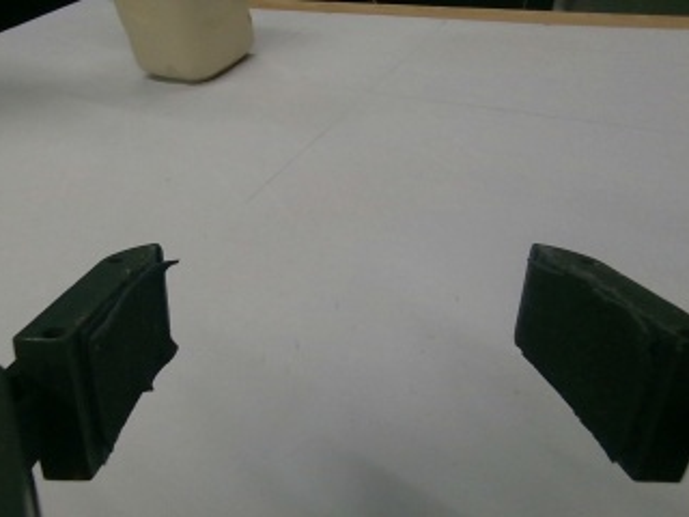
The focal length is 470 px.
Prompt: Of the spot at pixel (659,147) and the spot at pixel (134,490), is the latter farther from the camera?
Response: no

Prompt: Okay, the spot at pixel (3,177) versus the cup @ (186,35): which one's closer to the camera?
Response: spot at pixel (3,177)

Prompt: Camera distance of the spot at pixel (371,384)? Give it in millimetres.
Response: 156

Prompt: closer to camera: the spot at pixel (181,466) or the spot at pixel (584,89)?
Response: spot at pixel (181,466)

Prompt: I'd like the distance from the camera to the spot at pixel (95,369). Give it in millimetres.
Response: 66

